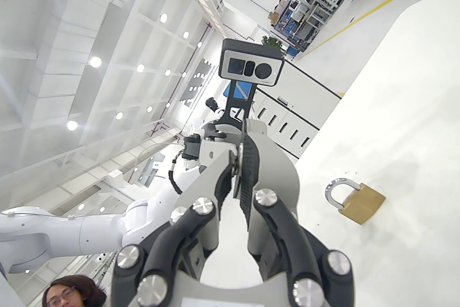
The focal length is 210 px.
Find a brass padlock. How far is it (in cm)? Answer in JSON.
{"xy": [361, 204], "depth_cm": 23.5}
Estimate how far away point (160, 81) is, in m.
5.657
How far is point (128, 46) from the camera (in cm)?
396.5
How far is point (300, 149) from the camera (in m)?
1.999
